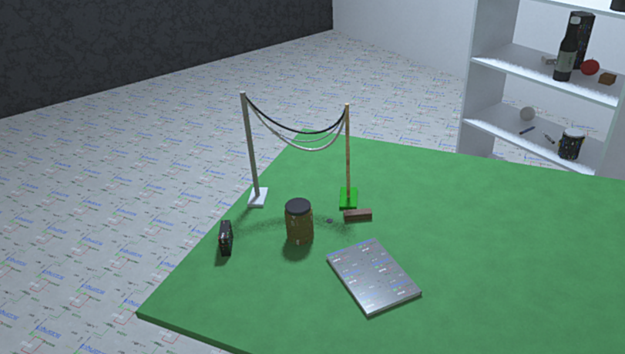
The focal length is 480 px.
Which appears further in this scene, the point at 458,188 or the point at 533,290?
the point at 458,188

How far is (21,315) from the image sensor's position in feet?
7.187

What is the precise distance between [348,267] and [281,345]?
0.991ft

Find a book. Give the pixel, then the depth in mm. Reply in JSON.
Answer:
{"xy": [372, 277], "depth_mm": 1335}

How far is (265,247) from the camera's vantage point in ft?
4.859

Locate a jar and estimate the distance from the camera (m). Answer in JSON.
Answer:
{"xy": [299, 220], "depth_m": 1.422}

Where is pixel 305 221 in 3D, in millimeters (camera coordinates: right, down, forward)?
(-21, 133, 1431)

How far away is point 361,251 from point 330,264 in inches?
3.90

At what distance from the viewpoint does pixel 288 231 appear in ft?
4.810

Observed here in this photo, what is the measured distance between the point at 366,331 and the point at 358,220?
43.3 centimetres

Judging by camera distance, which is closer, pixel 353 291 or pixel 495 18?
pixel 353 291

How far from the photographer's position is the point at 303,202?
145.0 cm

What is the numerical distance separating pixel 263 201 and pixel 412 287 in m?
0.603

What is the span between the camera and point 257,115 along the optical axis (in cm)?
150.3

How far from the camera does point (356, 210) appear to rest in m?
1.566

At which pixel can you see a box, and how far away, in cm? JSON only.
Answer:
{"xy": [226, 237], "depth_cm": 142.1}

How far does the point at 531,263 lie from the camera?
136.7 centimetres

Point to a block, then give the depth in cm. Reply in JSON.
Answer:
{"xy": [357, 214], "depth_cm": 155.1}

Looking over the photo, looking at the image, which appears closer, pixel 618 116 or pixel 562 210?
pixel 562 210

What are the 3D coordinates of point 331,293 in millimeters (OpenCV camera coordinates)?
(52, 317, 1315)

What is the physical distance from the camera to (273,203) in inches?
65.51
